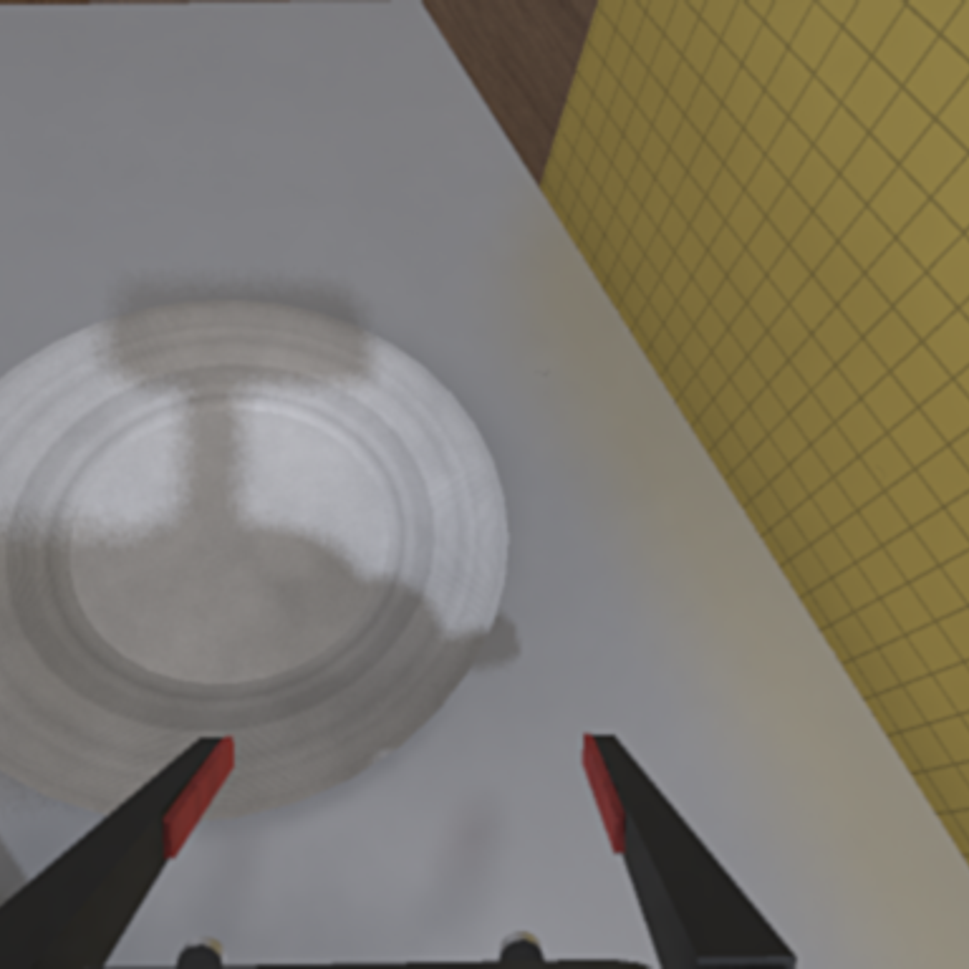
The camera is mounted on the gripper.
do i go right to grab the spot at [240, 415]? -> No.
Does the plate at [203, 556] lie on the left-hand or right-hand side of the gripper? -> Left.
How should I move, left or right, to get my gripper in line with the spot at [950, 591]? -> Right.
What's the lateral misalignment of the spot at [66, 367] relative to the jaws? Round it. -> 11cm to the left.
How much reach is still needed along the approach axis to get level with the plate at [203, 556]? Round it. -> 7cm.
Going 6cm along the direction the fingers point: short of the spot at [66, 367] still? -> Yes.
